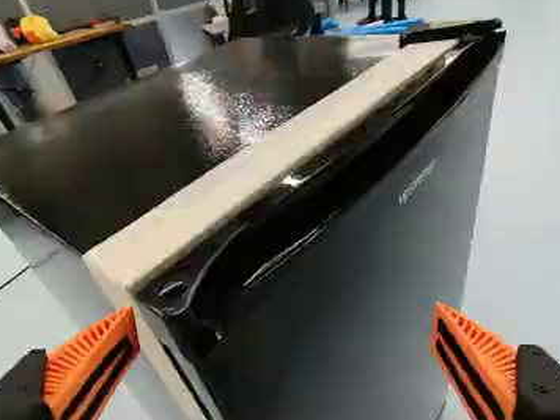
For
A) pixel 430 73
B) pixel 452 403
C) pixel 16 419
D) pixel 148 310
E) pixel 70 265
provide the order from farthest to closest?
pixel 452 403 → pixel 430 73 → pixel 70 265 → pixel 148 310 → pixel 16 419

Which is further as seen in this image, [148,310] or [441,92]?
[441,92]

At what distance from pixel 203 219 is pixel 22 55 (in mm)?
2493

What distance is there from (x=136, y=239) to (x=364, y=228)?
0.148 metres

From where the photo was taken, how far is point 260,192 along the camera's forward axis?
219 mm

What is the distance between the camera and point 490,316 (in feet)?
3.214

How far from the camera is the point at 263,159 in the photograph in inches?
9.87

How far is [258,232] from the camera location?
198 mm

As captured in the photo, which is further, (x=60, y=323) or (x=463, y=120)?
(x=60, y=323)

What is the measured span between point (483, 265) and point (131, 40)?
287.8cm

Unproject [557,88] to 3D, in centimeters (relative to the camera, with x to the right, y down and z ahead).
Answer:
(155.2, -67.5, 212.0)

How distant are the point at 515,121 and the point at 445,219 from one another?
183.0 centimetres

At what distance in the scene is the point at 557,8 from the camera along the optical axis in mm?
3529

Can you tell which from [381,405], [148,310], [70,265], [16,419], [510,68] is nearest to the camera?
[16,419]

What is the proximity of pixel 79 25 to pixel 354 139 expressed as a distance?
308.0cm

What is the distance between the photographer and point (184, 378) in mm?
215

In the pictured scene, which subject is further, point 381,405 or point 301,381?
point 381,405

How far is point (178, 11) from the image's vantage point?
3.073 metres

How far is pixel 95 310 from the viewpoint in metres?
0.271

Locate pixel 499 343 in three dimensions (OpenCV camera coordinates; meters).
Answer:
(0.086, 0.052, 0.143)

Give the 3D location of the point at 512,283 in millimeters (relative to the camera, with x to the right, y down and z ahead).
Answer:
(666, 213, 1061)

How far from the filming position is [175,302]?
0.164 meters

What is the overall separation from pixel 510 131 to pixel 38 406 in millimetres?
2117
